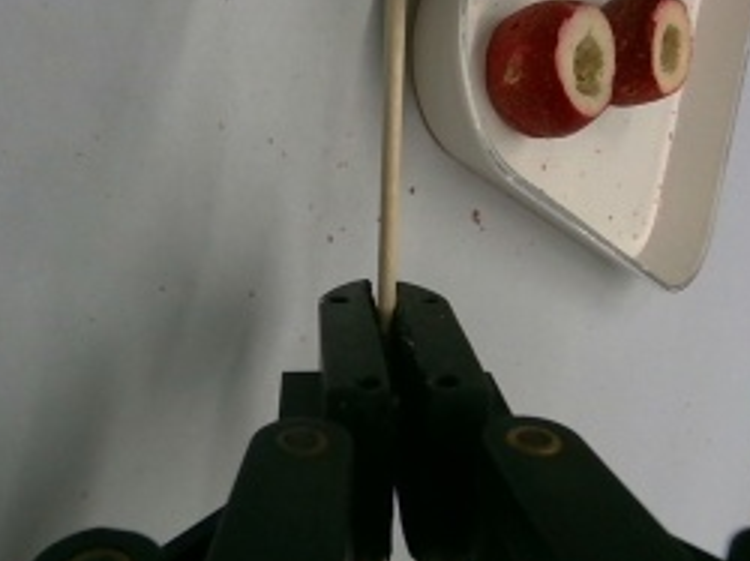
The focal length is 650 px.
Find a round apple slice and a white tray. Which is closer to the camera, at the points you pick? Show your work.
Round apple slice: at (550, 46), depth ≈ 14.0 cm
White tray: at (622, 181), depth ≈ 20.8 cm
Compare the depths: 14.0 < 20.8
Answer: round apple slice
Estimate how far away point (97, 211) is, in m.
0.099
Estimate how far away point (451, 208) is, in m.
0.156
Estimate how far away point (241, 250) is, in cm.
11.8
